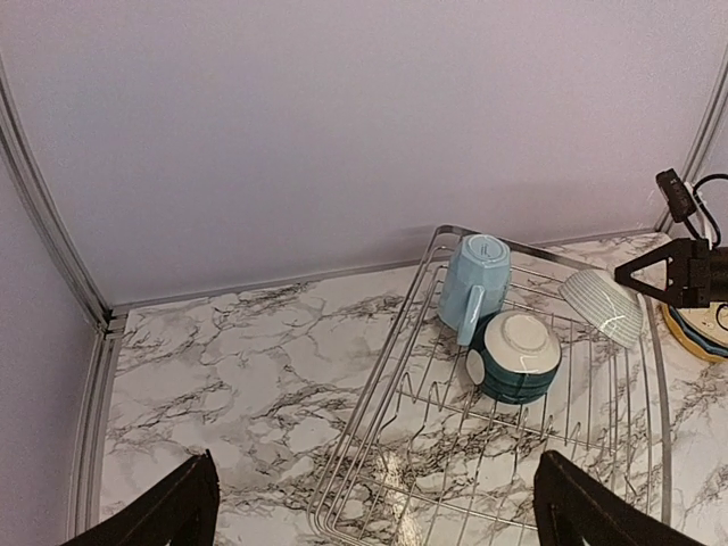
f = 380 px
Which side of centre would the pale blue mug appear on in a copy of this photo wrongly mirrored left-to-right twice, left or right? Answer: right
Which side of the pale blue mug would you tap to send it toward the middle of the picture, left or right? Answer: right
